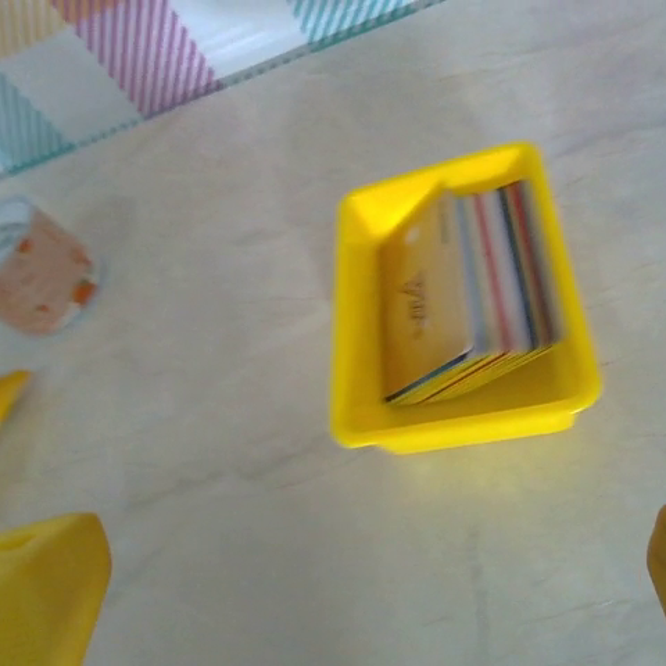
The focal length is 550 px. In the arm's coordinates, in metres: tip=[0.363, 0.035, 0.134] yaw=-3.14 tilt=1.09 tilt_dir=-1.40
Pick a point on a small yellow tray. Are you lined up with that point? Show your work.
Small yellow tray: pixel (365, 337)
Spot straight below the gripper: (486, 624)
Error right in the image ≈ -0.034 m
Error up in the image ≈ 0.109 m
Image right, in the arm's axes = (cos(yaw), sin(yaw)) = (cos(-3.14), sin(-3.14)) = (-1.000, -0.002)
Image up, in the arm's axes = (-sin(yaw), cos(yaw)) = (0.002, -1.000)
Move = error right × image right + error up × image up = -0.034 × (-1.000, -0.002) + 0.109 × (0.002, -1.000) = (0.034, -0.109) m
Goal = tip + move = (0.363, 0.035) + (0.034, -0.109) = (0.397, -0.074) m
Distance to move = √(0.034² + (-0.109)²) = 0.114 m
Lined up (within 0.02 m)? 0.114 ≥ 0.02, so no
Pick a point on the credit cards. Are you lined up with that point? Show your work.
Credit cards: pixel (477, 286)
Spot straight below the gripper: (486, 624)
Error right in the image ≈ 0.017 m
Error up in the image ≈ 0.114 m
Image right, in the arm's axes = (cos(yaw), sin(yaw)) = (cos(-3.14), sin(-3.14)) = (-1.000, -0.002)
Image up, in the arm's axes = (-sin(yaw), cos(yaw)) = (0.002, -1.000)
Move = error right × image right + error up × image up = 0.017 × (-1.000, -0.002) + 0.114 × (0.002, -1.000) = (-0.017, -0.114) m
Goal = tip + move = (0.363, 0.035) + (-0.017, -0.114) = (0.346, -0.079) m
Distance to move = √((-0.017)² + (-0.114)²) = 0.115 m
Lined up (within 0.02 m)? 0.115 ≥ 0.02, so no
